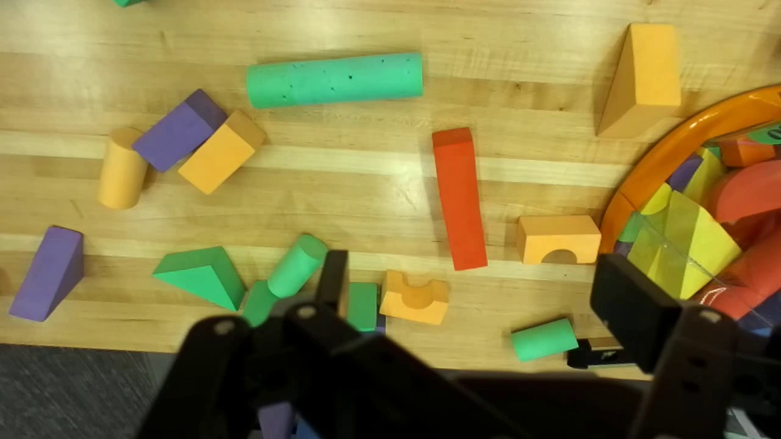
If you removed whichever of the purple wedge or the orange arch block at pixel [417, 300] is further right in the image, which would remain?
Answer: The purple wedge.
If the true camera distance of the short green cylinder at pixel [545, 340] were mistakenly recorded as the distance of the long green cylinder at pixel [334, 79], would the recorded value for the long green cylinder at pixel [334, 79] be too low or too high?
Answer: Too high.
Using top-left origin pixel coordinates, which of the red bar or the long green cylinder at pixel [334, 79] has the minimum vertical coordinate?
Answer: The long green cylinder.
Tallying items from right to left across the image, does the long green cylinder at pixel [334, 79] get tallied before the red bar?
Answer: No.
Would pushing the red bar to the right, as seen from the camera, move it toward the long green cylinder at pixel [334, 79]?
Answer: No.
Scanning the image like a line of Arabic text, which would you come to first, the purple wedge or the short green cylinder at pixel [545, 340]?
Answer: The short green cylinder.
